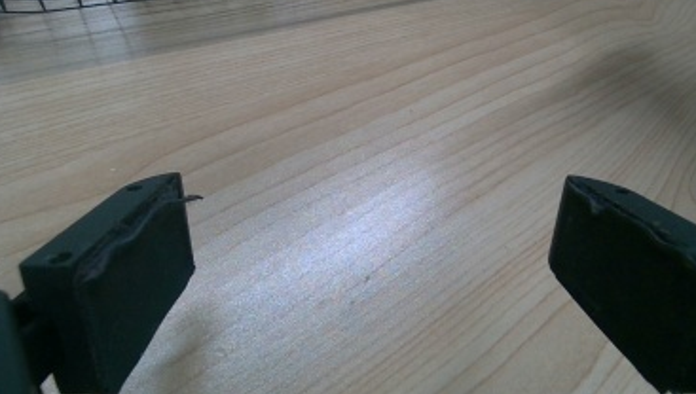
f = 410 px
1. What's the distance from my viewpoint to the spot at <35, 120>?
14.3 cm
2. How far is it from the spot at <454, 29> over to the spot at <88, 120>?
18.8 cm
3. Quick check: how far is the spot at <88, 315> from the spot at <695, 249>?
9.3 cm
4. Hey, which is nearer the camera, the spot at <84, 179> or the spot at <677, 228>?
The spot at <677, 228>
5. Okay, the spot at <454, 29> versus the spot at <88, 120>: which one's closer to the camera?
The spot at <88, 120>
